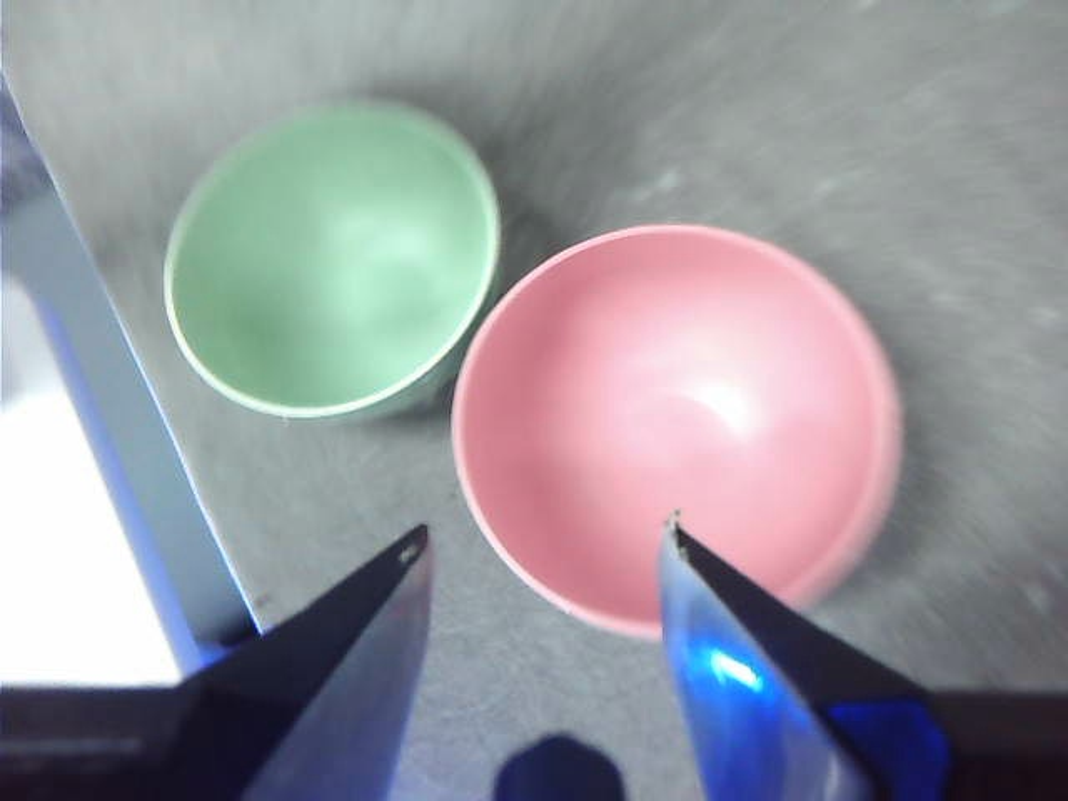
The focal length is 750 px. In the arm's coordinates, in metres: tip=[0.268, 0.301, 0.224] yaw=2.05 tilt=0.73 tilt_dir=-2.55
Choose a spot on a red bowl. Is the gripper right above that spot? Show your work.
Red bowl: pixel (676, 416)
Where the gripper would land: (579, 602)
Gap right in the picture ≈ 0.040 m
Gap up in the picture ≈ 0.086 m
Picture right, in the arm's axes = (cos(yaw), sin(yaw)) = (cos(2.05), sin(2.05)) = (-0.461, 0.887)
Picture up, in the arm's axes = (-sin(yaw), cos(yaw)) = (-0.887, -0.461)
Move = gap right × picture right + gap up × picture up = 0.040 × (-0.461, 0.887) + 0.086 × (-0.887, -0.461) = (-0.095, -0.004) m
Goal = tip + move = (0.268, 0.301) + (-0.095, -0.004) = (0.173, 0.297) m
Length of the move = √((-0.095)² + (-0.004)²) = 0.095 m
Lined up (within 0.02 m)? 0.095 ≥ 0.02, so no
